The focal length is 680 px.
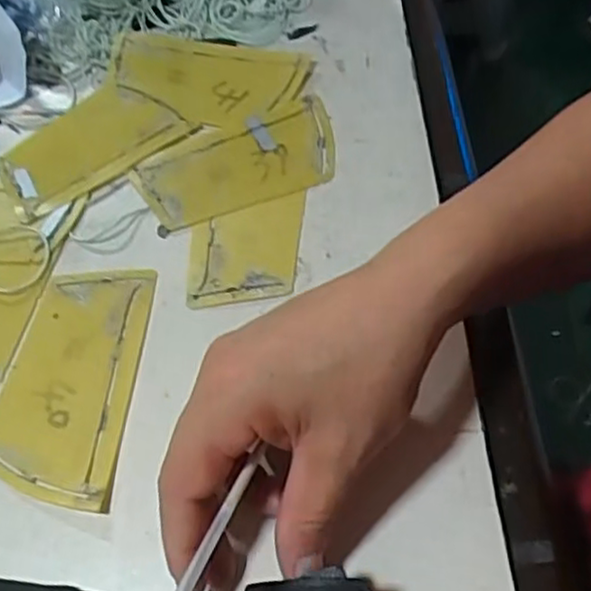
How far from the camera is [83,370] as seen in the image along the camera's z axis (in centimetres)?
33.0

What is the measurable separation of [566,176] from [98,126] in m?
0.267

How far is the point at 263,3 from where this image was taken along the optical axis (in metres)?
0.465

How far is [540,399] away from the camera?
3.640 feet

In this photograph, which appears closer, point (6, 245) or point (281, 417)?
point (281, 417)

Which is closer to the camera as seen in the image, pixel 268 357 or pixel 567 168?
pixel 268 357

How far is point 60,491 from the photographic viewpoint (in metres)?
0.298

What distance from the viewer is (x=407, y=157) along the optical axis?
38.7 centimetres

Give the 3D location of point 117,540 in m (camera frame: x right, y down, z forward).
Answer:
(-0.075, 0.103, 0.286)

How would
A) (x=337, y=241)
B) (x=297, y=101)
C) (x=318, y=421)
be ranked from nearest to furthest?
1. (x=318, y=421)
2. (x=337, y=241)
3. (x=297, y=101)

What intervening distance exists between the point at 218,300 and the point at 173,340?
1.20 inches

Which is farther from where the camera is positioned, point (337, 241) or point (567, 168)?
point (337, 241)

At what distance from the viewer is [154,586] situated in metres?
0.276

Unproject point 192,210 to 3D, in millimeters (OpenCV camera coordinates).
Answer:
(-57, -47, 378)

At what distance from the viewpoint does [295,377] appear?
0.785 ft

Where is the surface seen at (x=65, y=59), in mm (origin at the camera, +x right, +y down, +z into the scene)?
(-153, -157, 452)

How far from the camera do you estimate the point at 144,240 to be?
1.210 ft

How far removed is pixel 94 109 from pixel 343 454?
0.281 meters

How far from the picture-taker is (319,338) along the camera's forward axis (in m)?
0.242

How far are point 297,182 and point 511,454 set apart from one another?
183 mm

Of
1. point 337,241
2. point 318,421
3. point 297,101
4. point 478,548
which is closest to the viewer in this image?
point 318,421

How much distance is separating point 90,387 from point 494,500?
19.0 cm
